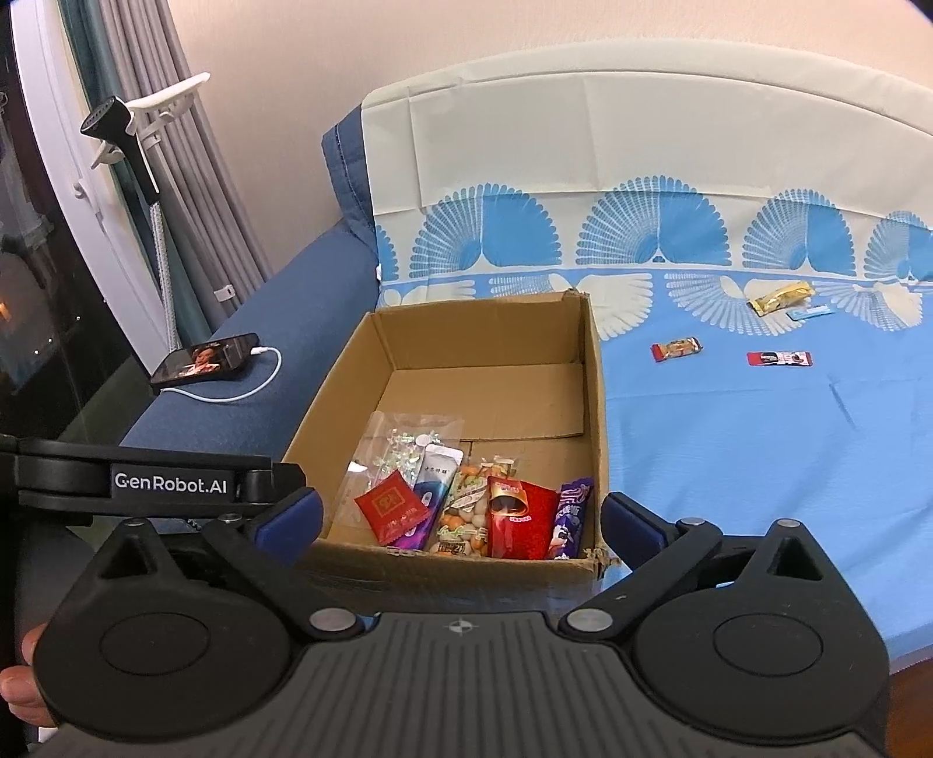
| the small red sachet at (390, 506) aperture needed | 5 cm |
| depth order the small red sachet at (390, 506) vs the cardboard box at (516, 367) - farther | the cardboard box |
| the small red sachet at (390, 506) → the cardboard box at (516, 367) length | 26 cm |
